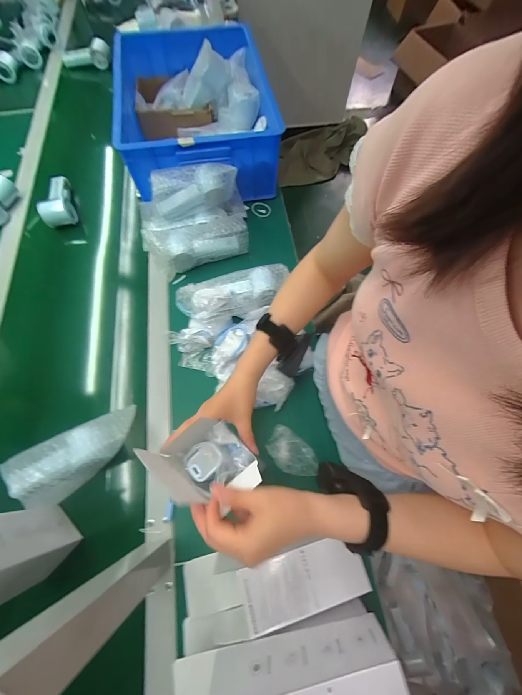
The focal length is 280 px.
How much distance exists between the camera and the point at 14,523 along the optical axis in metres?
0.360

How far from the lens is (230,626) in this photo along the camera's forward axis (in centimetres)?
38.3

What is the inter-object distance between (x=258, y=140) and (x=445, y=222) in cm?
57.2

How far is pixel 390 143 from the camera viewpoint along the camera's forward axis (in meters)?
0.233

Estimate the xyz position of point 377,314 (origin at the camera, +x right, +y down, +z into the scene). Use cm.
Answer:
(9.6, -2.7, 23.0)

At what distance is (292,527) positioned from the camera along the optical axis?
0.261m

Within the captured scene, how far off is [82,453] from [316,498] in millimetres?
353

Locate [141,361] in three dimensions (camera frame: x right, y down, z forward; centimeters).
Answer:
(-27.4, 3.2, 63.8)

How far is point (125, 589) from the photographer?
0.939 ft

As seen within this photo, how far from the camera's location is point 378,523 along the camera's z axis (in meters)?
0.280

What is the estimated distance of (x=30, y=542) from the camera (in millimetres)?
359

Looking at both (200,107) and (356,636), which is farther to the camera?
(200,107)

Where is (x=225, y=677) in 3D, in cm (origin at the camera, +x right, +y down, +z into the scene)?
(-3.8, 35.4, 29.9)

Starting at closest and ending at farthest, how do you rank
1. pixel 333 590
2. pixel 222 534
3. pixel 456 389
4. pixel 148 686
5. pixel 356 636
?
pixel 456 389 < pixel 222 534 < pixel 356 636 < pixel 333 590 < pixel 148 686

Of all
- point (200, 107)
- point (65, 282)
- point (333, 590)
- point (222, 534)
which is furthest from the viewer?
point (65, 282)

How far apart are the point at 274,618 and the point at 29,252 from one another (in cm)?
96.3

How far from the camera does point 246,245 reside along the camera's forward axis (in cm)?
62.5

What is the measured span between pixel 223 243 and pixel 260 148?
0.212 meters

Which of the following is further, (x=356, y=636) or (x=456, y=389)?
(x=356, y=636)

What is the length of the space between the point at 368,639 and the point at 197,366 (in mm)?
441

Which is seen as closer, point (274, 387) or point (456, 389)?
point (456, 389)

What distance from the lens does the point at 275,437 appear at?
48.1 cm

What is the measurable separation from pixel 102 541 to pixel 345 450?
44.5 cm
